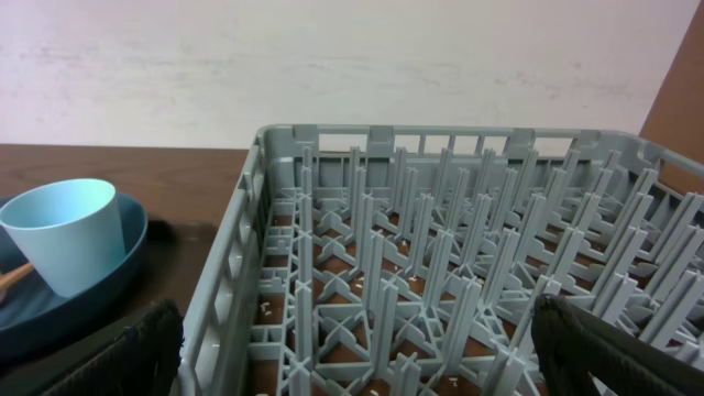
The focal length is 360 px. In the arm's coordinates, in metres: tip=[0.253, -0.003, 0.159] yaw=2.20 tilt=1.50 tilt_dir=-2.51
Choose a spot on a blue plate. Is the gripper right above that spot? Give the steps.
Blue plate: pixel (42, 315)
Spot straight below the gripper: below the image
Error right in the image ≈ -0.202 m
Error up in the image ≈ 0.101 m
Image right, in the arm's axes = (cos(yaw), sin(yaw)) = (cos(2.20), sin(2.20)) = (-0.589, 0.808)
Image up, in the arm's axes = (-sin(yaw), cos(yaw)) = (-0.808, -0.589)
Move = error right * image right + error up * image up = -0.202 * (-0.589, 0.808) + 0.101 * (-0.808, -0.589) = (0.037, -0.223) m
New position = tip + move = (0.253, -0.003) + (0.037, -0.223) = (0.290, -0.226) m
Distance to move = sqrt(0.037^2 + (-0.223)^2) = 0.226 m
Lined up (within 0.02 m)? 0.226 >= 0.02, so no
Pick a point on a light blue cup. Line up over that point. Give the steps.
Light blue cup: pixel (47, 229)
Spot straight below the gripper: below the image
Error right in the image ≈ -0.217 m
Error up in the image ≈ 0.144 m
Image right, in the arm's axes = (cos(yaw), sin(yaw)) = (cos(2.20), sin(2.20)) = (-0.589, 0.808)
Image up, in the arm's axes = (-sin(yaw), cos(yaw)) = (-0.808, -0.589)
Move = error right * image right + error up * image up = -0.217 * (-0.589, 0.808) + 0.144 * (-0.808, -0.589) = (0.011, -0.260) m
New position = tip + move = (0.253, -0.003) + (0.011, -0.260) = (0.264, -0.263) m
Distance to move = sqrt(0.011^2 + (-0.260)^2) = 0.260 m
Lined up before the move (within 0.02 m)? 0.260 >= 0.02, so no
